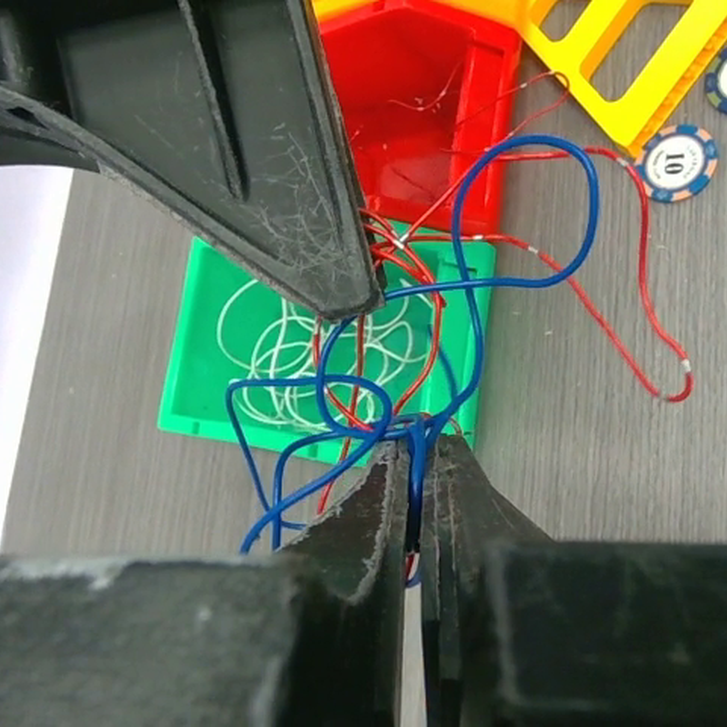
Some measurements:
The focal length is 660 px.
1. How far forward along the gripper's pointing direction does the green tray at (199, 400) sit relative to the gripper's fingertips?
About 15.2 cm, forward only.
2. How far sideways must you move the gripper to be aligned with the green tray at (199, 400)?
About 13.9 cm left, I think.
